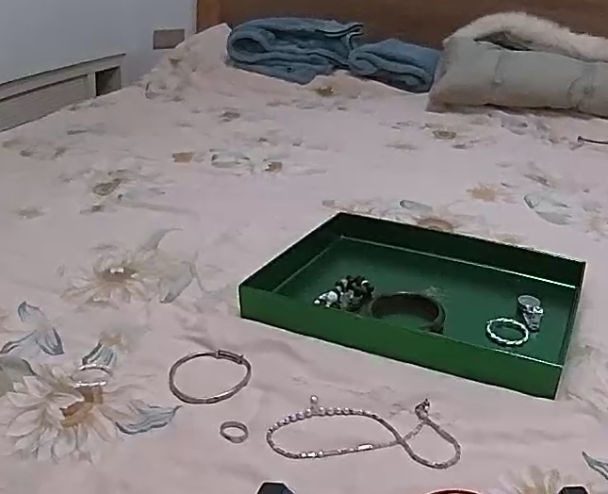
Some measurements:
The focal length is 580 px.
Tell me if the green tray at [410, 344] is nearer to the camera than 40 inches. yes
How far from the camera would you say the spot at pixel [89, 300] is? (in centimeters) 58.7
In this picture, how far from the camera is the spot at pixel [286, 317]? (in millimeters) 523
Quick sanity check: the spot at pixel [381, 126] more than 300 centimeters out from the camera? no
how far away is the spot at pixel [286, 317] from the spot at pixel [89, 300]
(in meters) 0.222
